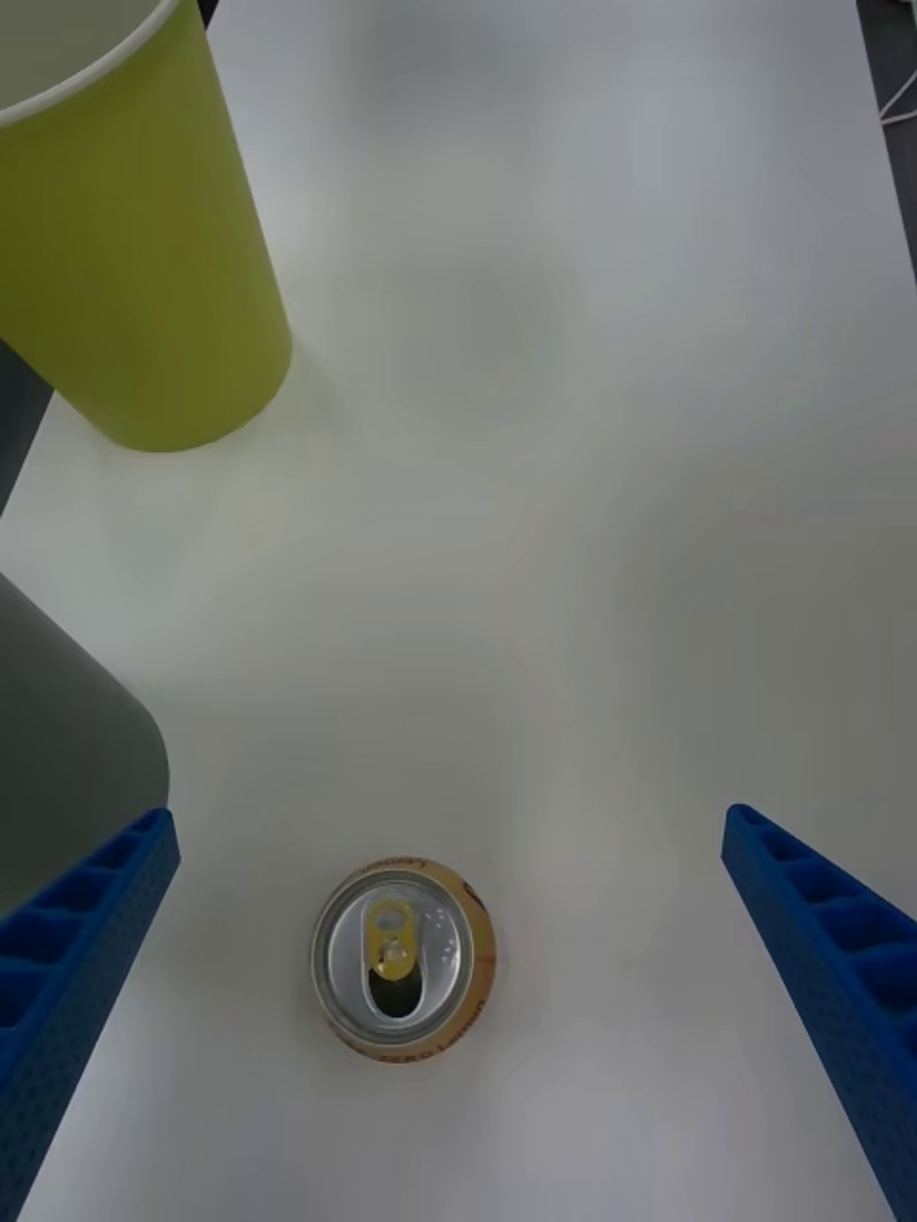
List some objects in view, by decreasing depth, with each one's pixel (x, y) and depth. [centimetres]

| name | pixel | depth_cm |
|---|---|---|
| yellow-green paper cup | [138, 279] | 38.7 |
| soda can | [404, 953] | 24.6 |

